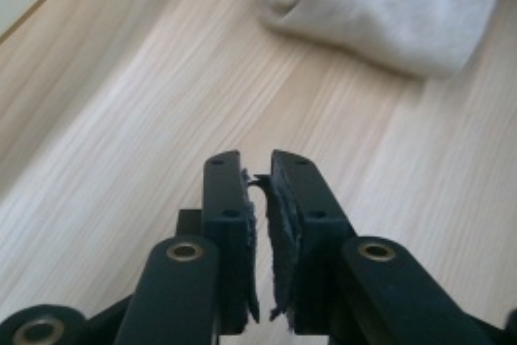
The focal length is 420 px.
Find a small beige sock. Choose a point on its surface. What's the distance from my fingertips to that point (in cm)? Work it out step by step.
Where the fingertips would meet: pixel (245, 175), depth ≈ 10.8 cm
Small beige sock: pixel (401, 12), depth ≈ 16.4 cm
Forward = object depth - fingertip depth = 16.4 - 10.8 = 5.6 cm
Right of the fingertips ≈ 6.4 cm
Down from the fingertips ≈ -6.7 cm
Straight-line distance = sqrt(forward^2 + right^2 + down^2) = sqrt(5.6^2 + 6.4^2 + (-6.7)^2) = 10.8 cm
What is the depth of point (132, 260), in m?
0.148
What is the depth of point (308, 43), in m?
0.187
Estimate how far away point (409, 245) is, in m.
0.163
